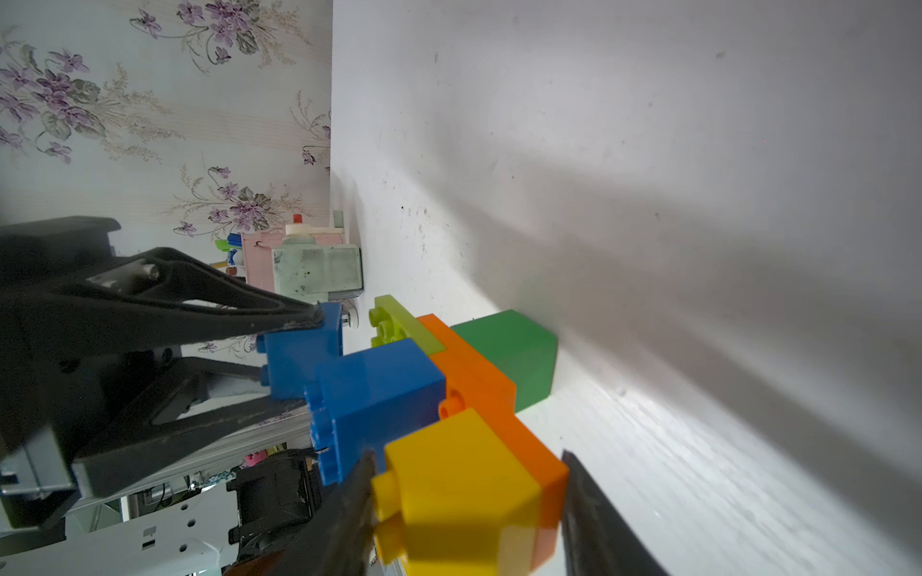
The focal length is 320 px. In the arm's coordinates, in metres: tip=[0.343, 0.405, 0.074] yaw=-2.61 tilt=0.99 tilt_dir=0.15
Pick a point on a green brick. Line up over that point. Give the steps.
Green brick: pixel (520, 353)
Where the gripper would land: (598, 404)
Error right in the picture ≈ -0.023 m
Error up in the picture ≈ 0.018 m
Picture right, in the arm's axes = (cos(yaw), sin(yaw)) = (cos(-2.61), sin(-2.61)) = (-0.862, -0.507)
Picture up, in the arm's axes = (-sin(yaw), cos(yaw)) = (0.507, -0.862)
Move = error right * picture right + error up * picture up = -0.023 * (-0.862, -0.507) + 0.018 * (0.507, -0.862) = (0.029, -0.004) m
Goal = tip + move = (0.343, 0.405) + (0.029, -0.004) = (0.372, 0.401) m
Length of the move = sqrt(0.029^2 + (-0.004)^2) = 0.029 m
Already lined up (within 0.02 m)? 0.029 >= 0.02, so no
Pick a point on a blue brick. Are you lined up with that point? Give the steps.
Blue brick: pixel (376, 394)
Where the gripper would land: (598, 404)
Error right in the picture ≈ -0.020 m
Error up in the picture ≈ 0.019 m
Picture right, in the arm's axes = (cos(yaw), sin(yaw)) = (cos(-2.61), sin(-2.61)) = (-0.862, -0.507)
Picture up, in the arm's axes = (-sin(yaw), cos(yaw)) = (0.507, -0.862)
Move = error right * picture right + error up * picture up = -0.020 * (-0.862, -0.507) + 0.019 * (0.507, -0.862) = (0.027, -0.006) m
Goal = tip + move = (0.343, 0.405) + (0.027, -0.006) = (0.370, 0.399) m
Length of the move = sqrt(0.027^2 + (-0.006)^2) = 0.028 m
Lined up (within 0.02 m)? 0.028 >= 0.02, so no
